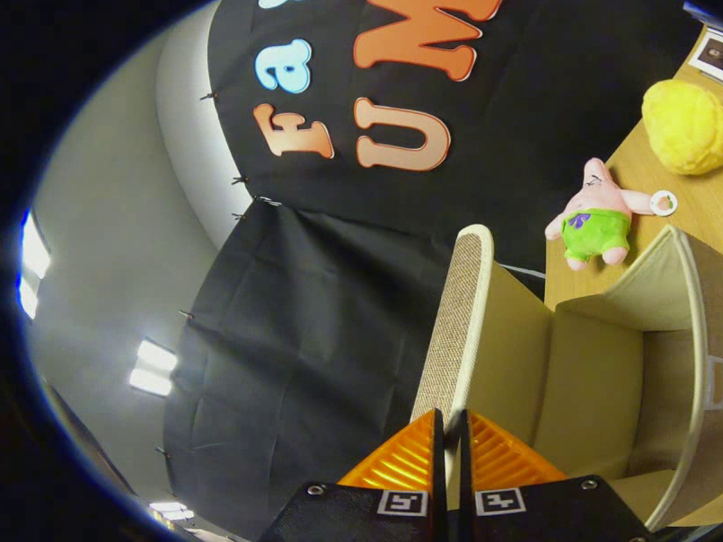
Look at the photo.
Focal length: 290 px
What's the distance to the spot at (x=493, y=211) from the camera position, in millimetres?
About 927 mm.
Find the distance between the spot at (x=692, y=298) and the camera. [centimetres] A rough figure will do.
About 8 cm.
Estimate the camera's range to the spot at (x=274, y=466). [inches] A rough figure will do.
About 29 in.
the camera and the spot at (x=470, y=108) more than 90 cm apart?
No.
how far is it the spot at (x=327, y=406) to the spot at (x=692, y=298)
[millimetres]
About 940 mm.
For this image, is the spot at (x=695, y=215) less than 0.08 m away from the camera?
No.
